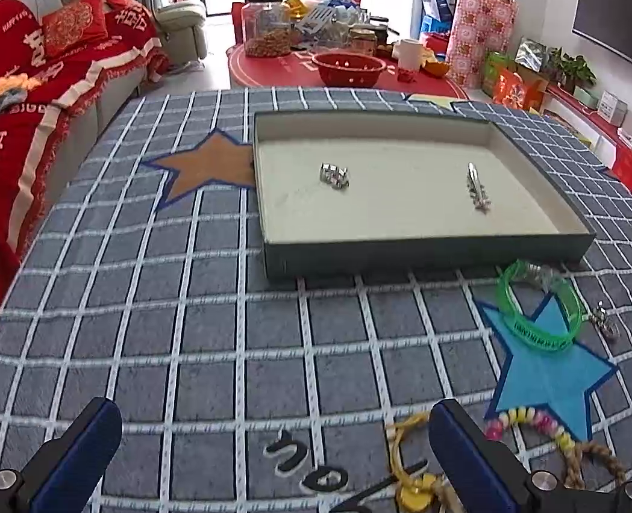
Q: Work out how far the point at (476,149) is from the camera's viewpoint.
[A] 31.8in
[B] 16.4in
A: B
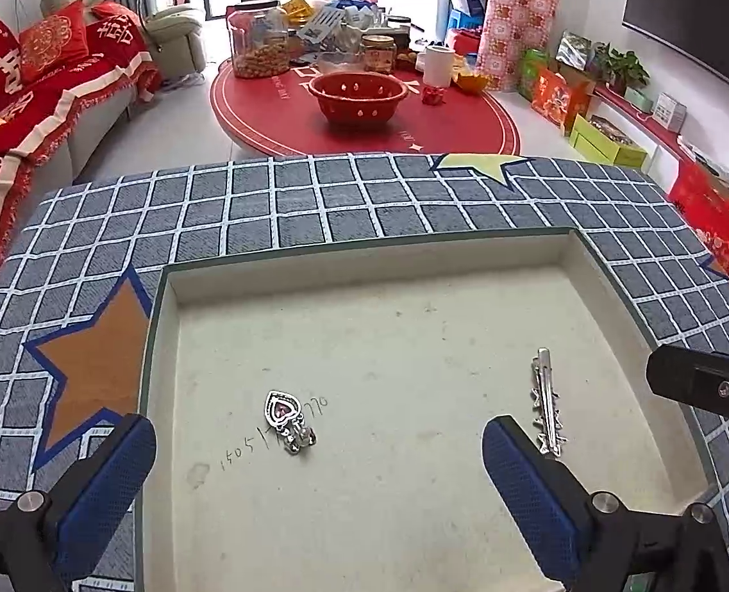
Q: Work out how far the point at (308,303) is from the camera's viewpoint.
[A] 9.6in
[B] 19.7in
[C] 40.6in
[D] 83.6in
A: A
